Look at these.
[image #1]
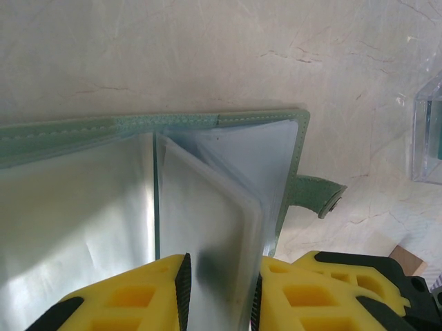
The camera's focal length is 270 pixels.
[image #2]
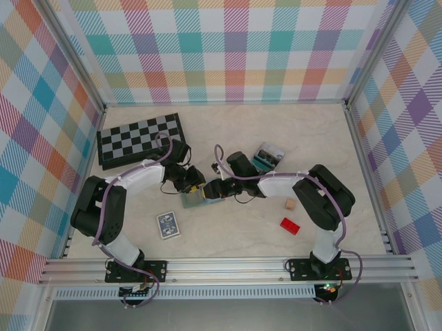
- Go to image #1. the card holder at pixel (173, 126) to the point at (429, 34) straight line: 18.4 centimeters
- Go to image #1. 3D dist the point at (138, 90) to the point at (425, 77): 20.9 centimeters
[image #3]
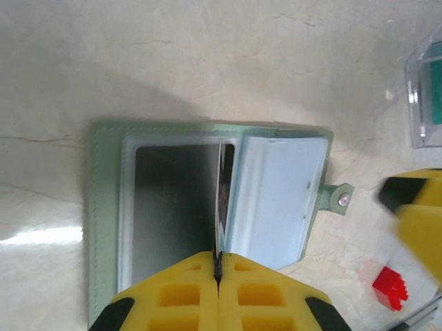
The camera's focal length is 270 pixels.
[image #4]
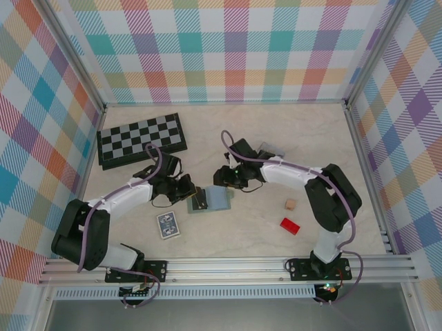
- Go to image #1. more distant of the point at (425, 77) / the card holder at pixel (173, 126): the point at (425, 77)
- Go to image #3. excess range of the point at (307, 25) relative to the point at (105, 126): 4.5 centimeters
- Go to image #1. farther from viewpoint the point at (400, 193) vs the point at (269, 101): the point at (400, 193)
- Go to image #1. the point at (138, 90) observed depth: 10.0 centimeters
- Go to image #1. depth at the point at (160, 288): 6.6 centimeters
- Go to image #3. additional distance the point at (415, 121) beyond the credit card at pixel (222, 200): 11.5 centimeters
